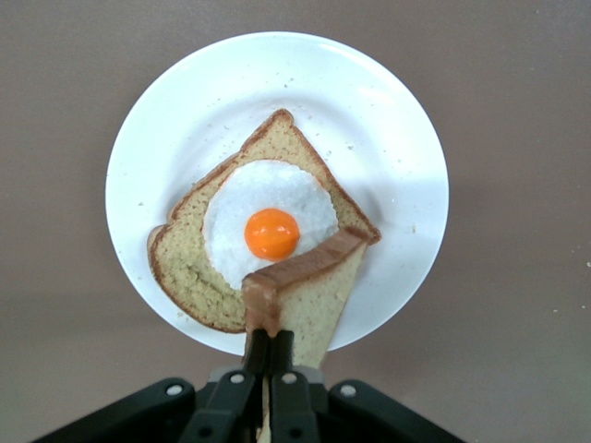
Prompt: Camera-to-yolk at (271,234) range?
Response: 8.7 inches

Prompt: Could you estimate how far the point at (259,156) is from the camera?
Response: 9.0 inches

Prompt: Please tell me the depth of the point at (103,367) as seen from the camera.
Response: 12.0 inches

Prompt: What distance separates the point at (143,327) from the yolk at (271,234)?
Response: 6.1 inches

